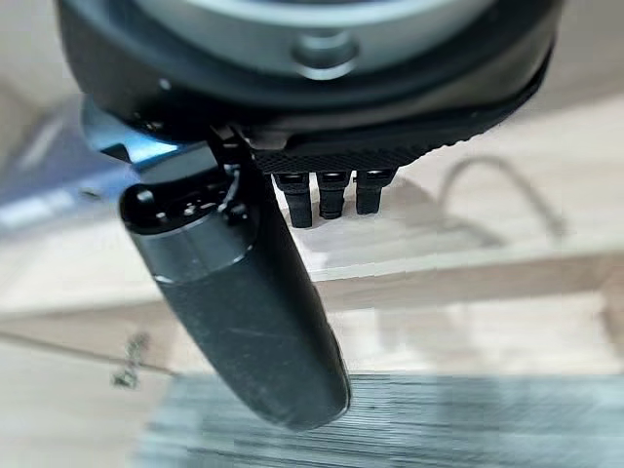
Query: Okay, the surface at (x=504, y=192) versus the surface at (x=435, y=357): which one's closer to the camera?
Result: The surface at (x=504, y=192) is the nearer one.
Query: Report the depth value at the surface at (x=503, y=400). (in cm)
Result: About 43.2 centimeters from the camera.
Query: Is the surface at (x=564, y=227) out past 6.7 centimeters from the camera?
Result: Yes.
